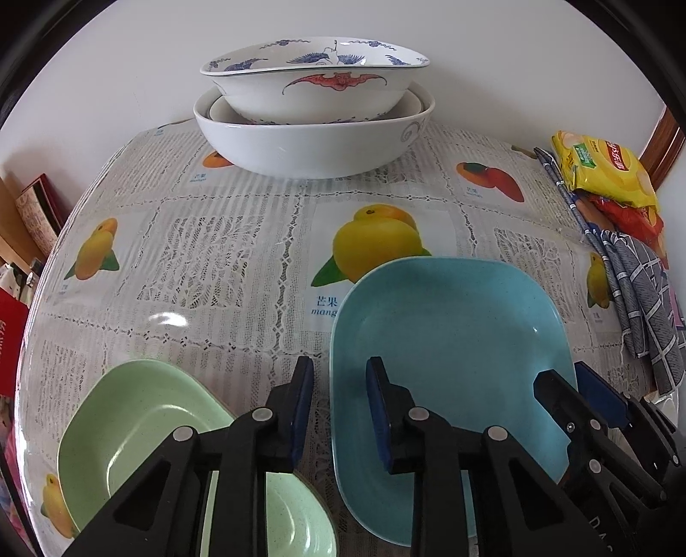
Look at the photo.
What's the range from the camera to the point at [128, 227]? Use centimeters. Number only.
17.0
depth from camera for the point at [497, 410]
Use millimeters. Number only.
121
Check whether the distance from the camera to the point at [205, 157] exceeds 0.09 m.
Yes
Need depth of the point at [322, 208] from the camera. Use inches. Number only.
7.0
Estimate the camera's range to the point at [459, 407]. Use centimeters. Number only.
12.2
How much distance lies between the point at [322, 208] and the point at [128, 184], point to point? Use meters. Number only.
0.223
